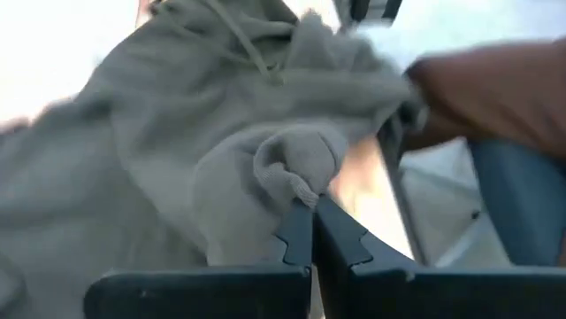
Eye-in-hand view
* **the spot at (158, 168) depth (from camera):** 26.5 cm
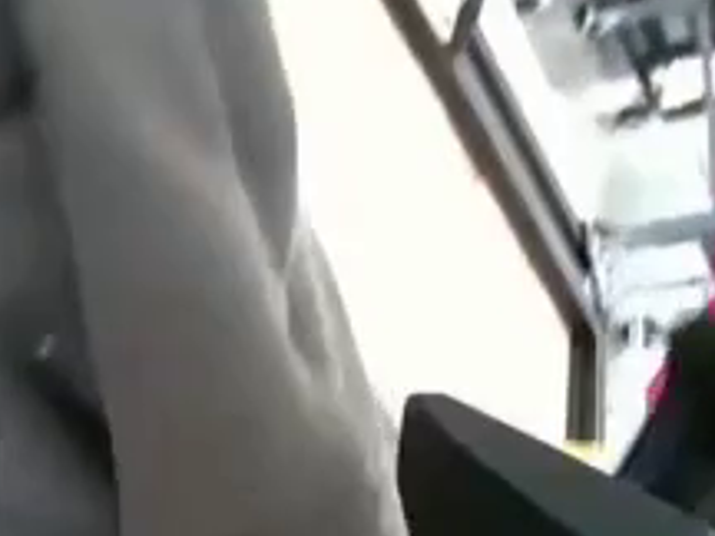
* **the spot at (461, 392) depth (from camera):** 62.9 cm
